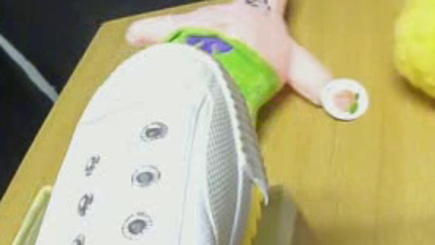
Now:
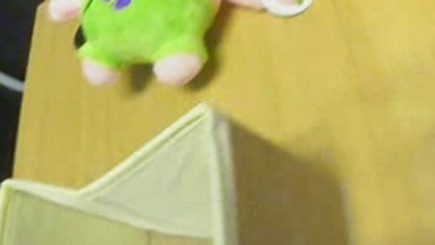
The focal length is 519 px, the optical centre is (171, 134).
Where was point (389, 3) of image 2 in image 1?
[430, 138]
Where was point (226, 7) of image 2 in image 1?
[287, 91]
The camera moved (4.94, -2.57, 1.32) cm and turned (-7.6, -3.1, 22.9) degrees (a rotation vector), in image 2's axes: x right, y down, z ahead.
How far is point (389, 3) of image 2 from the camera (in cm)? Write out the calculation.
In image 1: (430, 138)
Lens distortion: too large to triangulate
Depth by eye ≈ 41.8 cm
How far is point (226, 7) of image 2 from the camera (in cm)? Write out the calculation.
In image 1: (287, 91)
Lens distortion: too large to triangulate
Depth by eye ≈ 54.5 cm
